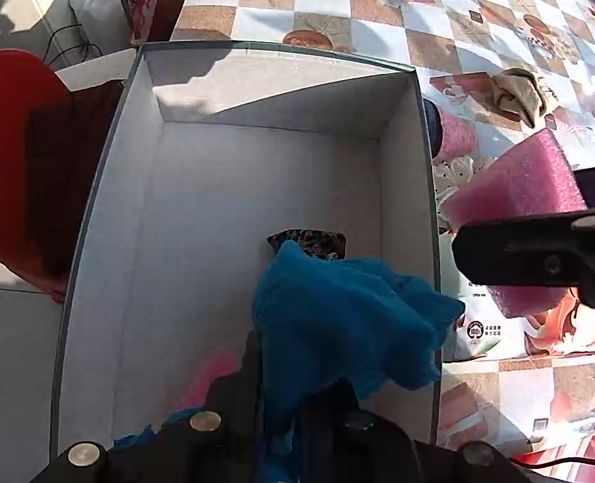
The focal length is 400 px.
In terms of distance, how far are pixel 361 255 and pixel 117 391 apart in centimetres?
21.7

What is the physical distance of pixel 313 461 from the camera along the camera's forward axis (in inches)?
2.82

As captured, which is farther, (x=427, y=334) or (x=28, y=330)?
(x=28, y=330)

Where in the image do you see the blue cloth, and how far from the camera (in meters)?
(339, 321), 0.084 meters

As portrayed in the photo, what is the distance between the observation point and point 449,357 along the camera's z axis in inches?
9.49

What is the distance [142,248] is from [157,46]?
156mm

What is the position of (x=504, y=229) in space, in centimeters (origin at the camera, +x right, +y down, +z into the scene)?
(5.5, -0.3, 9.5)

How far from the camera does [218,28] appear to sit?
14.87 inches

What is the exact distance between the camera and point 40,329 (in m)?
0.769

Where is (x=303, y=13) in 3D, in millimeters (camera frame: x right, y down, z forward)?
(10, -261, 398)

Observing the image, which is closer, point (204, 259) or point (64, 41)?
point (204, 259)

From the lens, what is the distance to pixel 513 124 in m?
0.383

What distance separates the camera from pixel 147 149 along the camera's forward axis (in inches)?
11.65

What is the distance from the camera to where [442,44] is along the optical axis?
16.08 inches

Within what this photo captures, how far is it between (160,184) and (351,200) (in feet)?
0.524

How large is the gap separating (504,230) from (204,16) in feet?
1.350

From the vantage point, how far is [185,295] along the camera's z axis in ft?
0.940

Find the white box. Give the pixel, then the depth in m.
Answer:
(262, 167), 0.327 m

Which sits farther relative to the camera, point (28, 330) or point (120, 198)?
point (28, 330)
